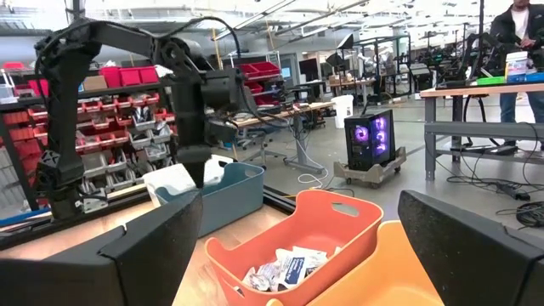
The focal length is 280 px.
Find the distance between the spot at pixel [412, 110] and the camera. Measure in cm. 464.6 cm
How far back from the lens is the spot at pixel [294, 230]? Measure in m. 0.435 m
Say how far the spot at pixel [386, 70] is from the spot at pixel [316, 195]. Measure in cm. 509.3 cm
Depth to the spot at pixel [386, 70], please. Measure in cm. 486.7 cm
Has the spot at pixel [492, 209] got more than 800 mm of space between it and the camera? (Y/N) Y
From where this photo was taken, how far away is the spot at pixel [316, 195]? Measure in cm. 42.7 cm
